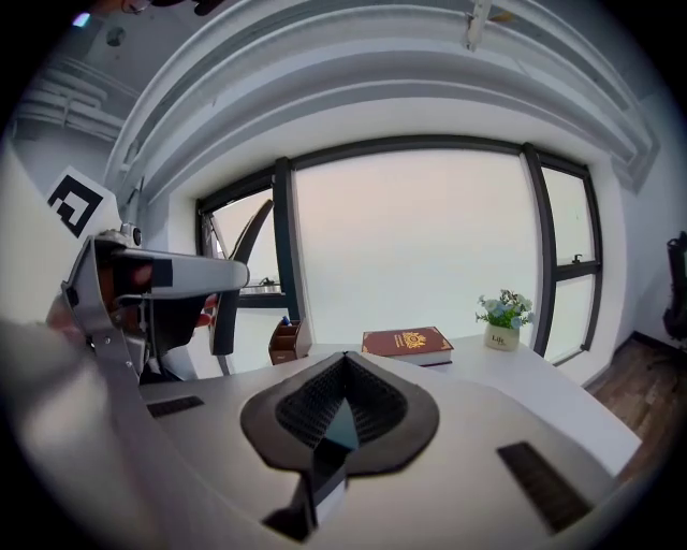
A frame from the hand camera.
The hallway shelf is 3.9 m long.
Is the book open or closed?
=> Closed
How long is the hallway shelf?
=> The hallway shelf is 3.9 m long.
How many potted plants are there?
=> Just one
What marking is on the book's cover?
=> A gold emblem
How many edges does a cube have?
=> A cube has 12 edges.
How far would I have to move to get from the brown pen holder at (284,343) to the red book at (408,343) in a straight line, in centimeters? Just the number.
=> 40.0
